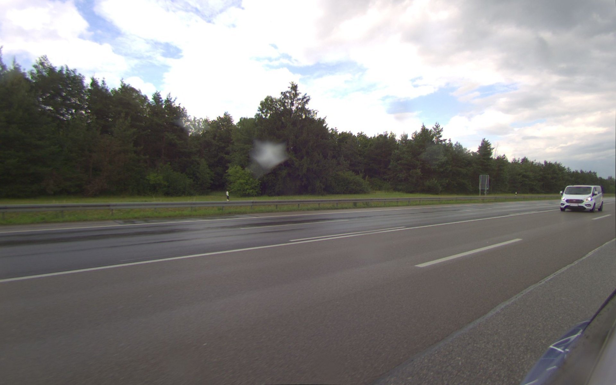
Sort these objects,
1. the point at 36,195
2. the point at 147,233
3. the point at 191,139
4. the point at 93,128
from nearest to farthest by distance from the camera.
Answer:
the point at 147,233, the point at 36,195, the point at 93,128, the point at 191,139

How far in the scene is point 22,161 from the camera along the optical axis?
87.0 feet

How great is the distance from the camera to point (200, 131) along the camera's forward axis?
5451 cm

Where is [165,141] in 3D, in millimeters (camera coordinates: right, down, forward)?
(-15602, -5079, 35790)

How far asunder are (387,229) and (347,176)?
29541mm

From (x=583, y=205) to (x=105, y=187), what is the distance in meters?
39.1

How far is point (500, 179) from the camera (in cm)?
7537

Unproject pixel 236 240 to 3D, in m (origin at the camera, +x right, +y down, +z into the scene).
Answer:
(-1.96, 1.45, 9.33)

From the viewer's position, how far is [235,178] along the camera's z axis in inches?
1374

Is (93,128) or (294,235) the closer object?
(294,235)

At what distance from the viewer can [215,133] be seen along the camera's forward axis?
52.3 meters

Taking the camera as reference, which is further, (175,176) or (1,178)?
(175,176)

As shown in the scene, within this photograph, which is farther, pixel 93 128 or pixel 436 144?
pixel 436 144

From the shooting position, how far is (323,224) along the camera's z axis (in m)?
13.4

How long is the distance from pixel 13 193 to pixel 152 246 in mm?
25226

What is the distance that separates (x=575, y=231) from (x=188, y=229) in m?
14.0

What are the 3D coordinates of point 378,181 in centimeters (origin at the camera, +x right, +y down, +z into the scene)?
(1449, -145, 6160)

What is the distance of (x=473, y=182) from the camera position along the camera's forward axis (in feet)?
205

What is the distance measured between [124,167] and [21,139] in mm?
8100

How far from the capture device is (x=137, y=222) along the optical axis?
14237mm

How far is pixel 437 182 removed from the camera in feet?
167

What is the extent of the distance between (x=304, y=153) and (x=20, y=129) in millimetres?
25370

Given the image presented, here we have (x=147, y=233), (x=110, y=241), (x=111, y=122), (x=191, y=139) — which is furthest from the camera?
(x=191, y=139)
